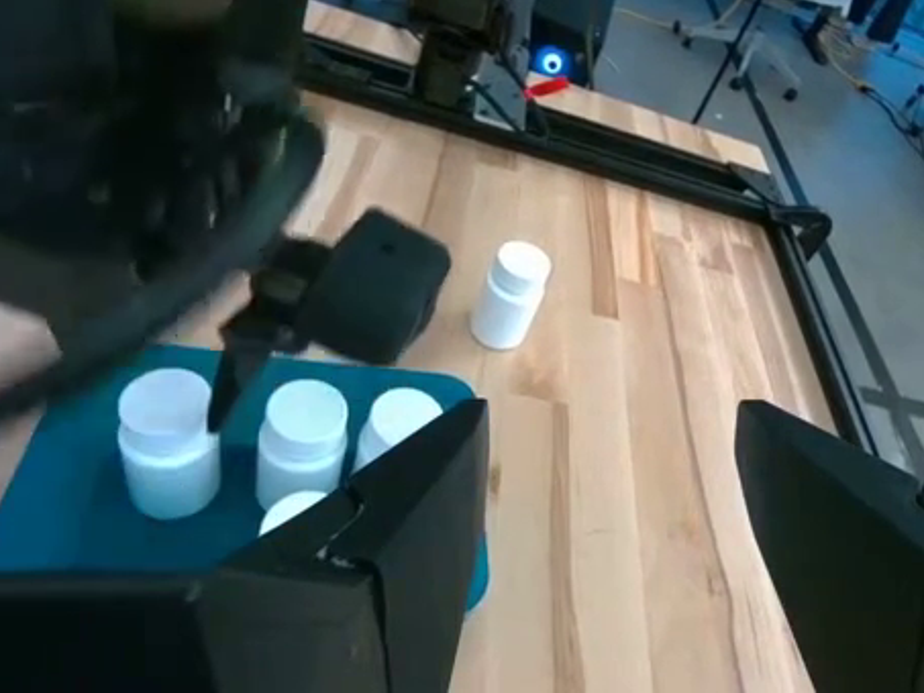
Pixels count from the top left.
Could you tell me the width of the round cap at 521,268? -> The true width of the round cap at 521,268 is 0.036 metres.
